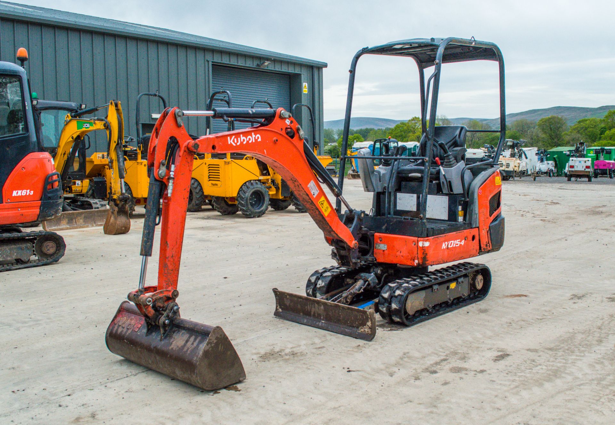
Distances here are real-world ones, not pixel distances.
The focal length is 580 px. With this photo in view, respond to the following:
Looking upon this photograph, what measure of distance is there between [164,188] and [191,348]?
121 cm

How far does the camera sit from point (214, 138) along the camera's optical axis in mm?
4566

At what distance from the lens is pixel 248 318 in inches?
235

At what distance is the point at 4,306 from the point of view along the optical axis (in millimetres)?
6504

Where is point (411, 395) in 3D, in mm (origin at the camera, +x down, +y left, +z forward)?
(1288, -734, 4062)

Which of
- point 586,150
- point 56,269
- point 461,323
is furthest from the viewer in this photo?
point 586,150

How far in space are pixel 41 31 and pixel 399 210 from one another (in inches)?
564

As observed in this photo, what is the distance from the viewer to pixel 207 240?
1105 centimetres

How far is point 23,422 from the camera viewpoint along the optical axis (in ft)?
12.2

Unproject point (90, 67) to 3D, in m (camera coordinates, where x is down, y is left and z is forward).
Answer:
(-4.51, 6.72, 17.89)

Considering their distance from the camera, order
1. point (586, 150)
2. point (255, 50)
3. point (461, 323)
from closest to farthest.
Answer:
point (461, 323)
point (255, 50)
point (586, 150)

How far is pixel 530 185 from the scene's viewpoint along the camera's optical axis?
29.7m

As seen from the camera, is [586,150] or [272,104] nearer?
[272,104]

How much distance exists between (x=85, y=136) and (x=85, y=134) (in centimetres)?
256

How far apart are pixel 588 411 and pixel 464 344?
1.43 meters

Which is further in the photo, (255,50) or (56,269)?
(255,50)

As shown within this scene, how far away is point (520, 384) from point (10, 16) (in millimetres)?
16607

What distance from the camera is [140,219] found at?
48.5 feet

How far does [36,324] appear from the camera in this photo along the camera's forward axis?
579 centimetres

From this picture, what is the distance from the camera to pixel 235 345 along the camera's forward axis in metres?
5.17

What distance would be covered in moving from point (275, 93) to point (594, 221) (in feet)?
46.9

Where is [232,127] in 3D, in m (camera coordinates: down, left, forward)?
(-1.76, 1.55, 11.97)

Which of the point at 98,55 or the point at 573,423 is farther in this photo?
the point at 98,55
